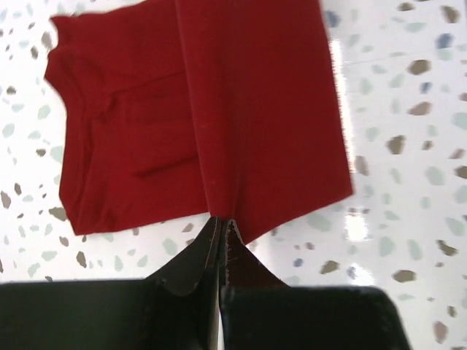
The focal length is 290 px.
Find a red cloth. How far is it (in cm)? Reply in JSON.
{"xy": [201, 101], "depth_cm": 19.5}
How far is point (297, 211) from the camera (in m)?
0.26
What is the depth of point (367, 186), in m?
0.28
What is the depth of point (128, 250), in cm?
31.1
